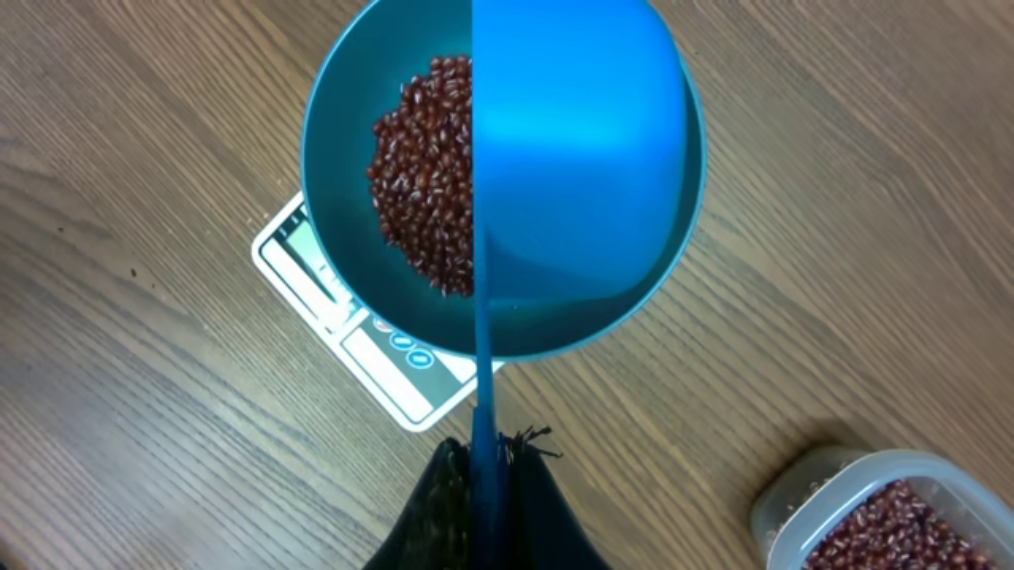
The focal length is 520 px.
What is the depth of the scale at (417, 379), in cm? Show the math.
True size ≈ 15.4 cm
Edge pixels: (268, 224), (453, 409)
Size in the image = √((453 - 268)² + (409 - 224)²) = 262 px
Depth = focal length · true size / size in the image = 520 · 15.4 / 262 = 30.6 cm
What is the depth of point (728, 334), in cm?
31.3
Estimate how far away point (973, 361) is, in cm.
31.0
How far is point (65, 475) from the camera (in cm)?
32.7
